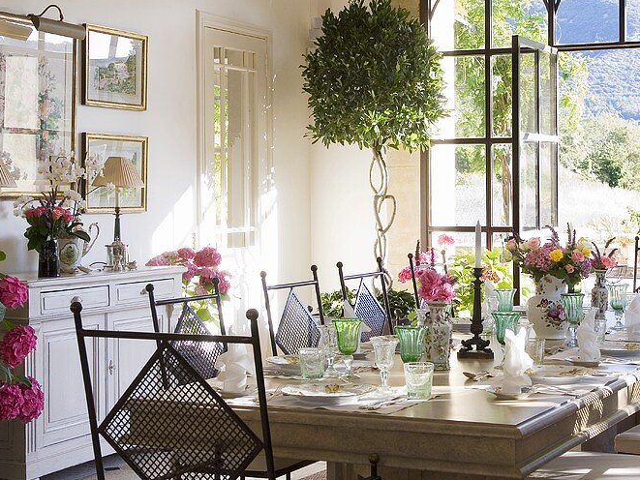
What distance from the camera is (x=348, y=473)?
140 inches

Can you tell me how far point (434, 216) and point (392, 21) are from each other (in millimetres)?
1554

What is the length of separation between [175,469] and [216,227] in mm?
4600

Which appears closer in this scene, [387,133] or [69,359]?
[69,359]

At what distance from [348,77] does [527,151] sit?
133 cm

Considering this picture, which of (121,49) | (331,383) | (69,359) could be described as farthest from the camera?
(121,49)

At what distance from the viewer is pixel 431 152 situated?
8.12 meters

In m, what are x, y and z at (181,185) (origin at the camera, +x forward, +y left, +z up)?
(7.01, 0.88, 0.35)

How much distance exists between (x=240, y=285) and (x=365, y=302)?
9.73 feet

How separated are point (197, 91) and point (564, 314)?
3.47 m

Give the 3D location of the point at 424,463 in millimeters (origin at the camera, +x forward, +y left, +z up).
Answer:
(2946, -283, -603)

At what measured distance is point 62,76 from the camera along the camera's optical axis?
6.03 metres

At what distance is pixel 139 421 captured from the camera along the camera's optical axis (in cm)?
289

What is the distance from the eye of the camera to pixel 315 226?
28.1 feet

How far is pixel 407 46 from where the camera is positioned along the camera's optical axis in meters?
7.45

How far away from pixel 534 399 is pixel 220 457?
3.26 ft

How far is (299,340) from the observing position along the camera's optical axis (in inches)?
174

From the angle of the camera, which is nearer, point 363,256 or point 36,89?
point 36,89

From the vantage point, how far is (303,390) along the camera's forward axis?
3.31 metres

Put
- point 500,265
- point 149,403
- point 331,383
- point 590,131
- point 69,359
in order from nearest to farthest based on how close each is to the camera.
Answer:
point 149,403, point 331,383, point 69,359, point 500,265, point 590,131

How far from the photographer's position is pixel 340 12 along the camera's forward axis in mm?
7894

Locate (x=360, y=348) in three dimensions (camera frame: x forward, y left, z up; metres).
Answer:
(4.45, -0.17, -0.44)
